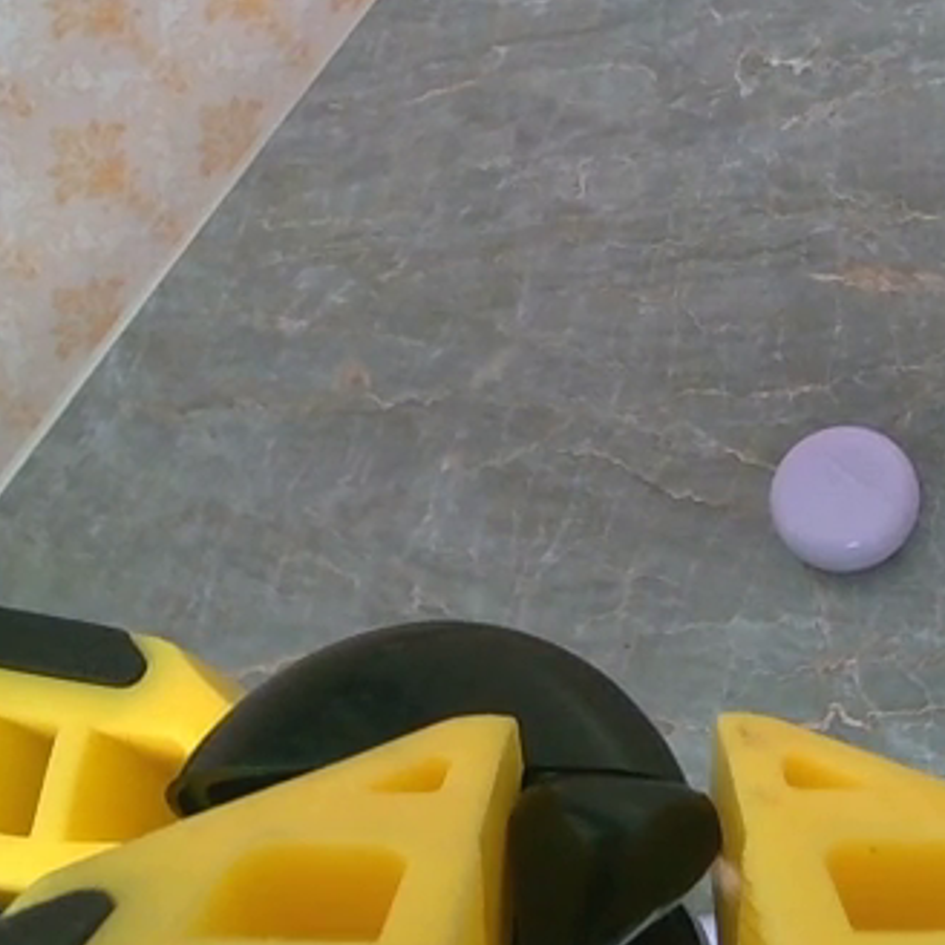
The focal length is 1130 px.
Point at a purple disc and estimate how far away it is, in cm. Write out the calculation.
Location: (842, 496)
Endpoints: (793, 551), (896, 447)
Span in the image = √((896 - 793)² + (551 - 447)²) = 146 px
Actual span ≈ 4.8 cm
Distance = focal length · actual span / span in the image = 1130 · 4.8 / 146 = 37.2 cm
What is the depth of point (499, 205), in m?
0.538
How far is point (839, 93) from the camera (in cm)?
48.4
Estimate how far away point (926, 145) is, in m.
0.451
